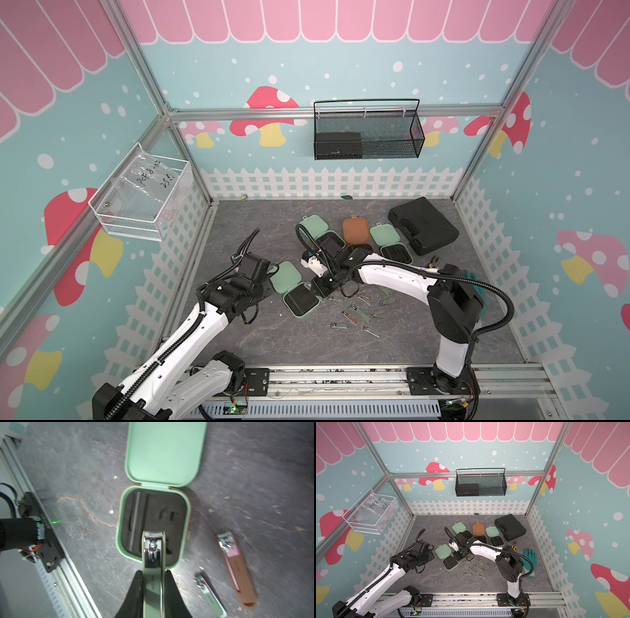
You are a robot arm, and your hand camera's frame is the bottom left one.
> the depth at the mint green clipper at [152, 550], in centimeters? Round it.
8 centimeters
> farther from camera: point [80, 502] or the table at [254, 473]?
point [80, 502]
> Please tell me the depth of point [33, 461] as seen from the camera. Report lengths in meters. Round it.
0.29 meters
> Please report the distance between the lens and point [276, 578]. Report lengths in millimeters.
129 millimeters
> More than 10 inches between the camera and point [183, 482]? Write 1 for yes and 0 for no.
0
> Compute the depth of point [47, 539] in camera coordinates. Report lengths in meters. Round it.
0.26 meters
